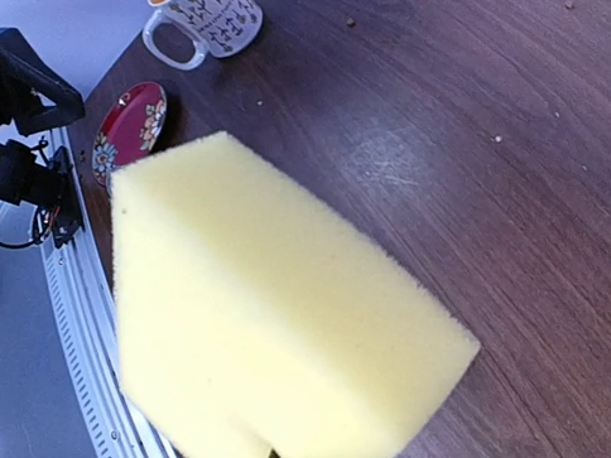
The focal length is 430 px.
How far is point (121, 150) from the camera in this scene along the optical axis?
0.55 meters

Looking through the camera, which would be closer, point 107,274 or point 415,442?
point 415,442

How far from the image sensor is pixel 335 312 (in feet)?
0.22

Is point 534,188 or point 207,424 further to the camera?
point 534,188

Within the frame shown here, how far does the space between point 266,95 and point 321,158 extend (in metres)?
0.11

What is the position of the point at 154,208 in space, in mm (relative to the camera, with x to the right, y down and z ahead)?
(-28, -4, 76)

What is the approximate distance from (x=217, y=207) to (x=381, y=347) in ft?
0.13

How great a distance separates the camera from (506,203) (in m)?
0.29

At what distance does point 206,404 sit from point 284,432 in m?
0.03

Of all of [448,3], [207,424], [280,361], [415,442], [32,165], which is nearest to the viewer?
[280,361]

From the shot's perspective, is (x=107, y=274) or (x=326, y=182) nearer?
(x=326, y=182)

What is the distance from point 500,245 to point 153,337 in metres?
0.26

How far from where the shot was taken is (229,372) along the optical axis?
0.254 ft

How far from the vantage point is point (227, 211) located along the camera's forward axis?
78 millimetres

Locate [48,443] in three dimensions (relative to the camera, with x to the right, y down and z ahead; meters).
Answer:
(-0.364, 0.307, 0.481)

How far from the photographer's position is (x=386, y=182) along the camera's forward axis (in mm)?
348

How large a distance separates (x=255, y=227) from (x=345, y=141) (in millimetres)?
315

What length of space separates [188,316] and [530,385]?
0.26 metres

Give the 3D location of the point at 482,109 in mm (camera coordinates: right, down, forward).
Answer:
(145, -98, 321)

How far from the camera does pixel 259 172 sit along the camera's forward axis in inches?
3.45

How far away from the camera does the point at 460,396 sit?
27.3 cm

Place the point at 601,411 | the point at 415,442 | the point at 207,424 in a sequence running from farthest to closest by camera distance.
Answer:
1. the point at 415,442
2. the point at 601,411
3. the point at 207,424

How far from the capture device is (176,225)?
2.92 inches
